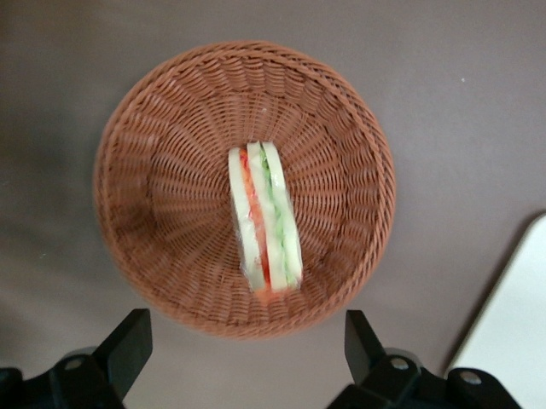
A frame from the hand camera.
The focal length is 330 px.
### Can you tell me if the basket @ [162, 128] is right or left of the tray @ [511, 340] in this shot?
left

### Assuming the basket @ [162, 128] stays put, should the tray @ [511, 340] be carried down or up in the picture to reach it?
up

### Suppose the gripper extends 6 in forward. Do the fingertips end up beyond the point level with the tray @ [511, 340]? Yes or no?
No

